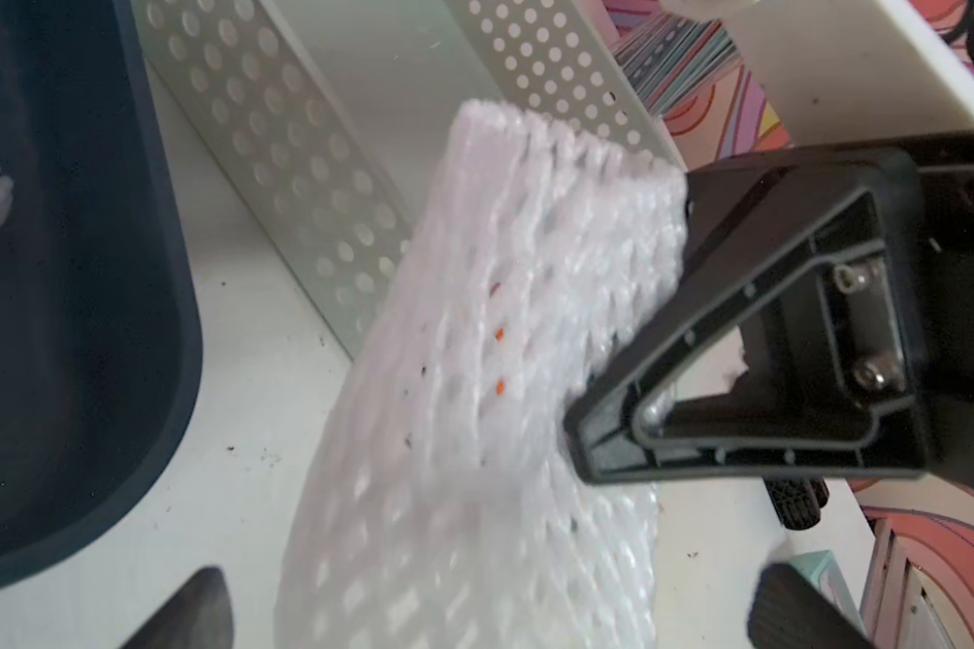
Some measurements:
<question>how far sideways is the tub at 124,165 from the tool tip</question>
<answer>It's 0.112 metres to the left.</answer>
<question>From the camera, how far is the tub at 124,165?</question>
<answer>Close to 0.197 metres.</answer>
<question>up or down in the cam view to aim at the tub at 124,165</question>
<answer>Camera frame says up.</answer>
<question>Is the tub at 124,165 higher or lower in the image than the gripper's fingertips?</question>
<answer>In the image, the tub at 124,165 appears higher than the gripper's fingertips.</answer>
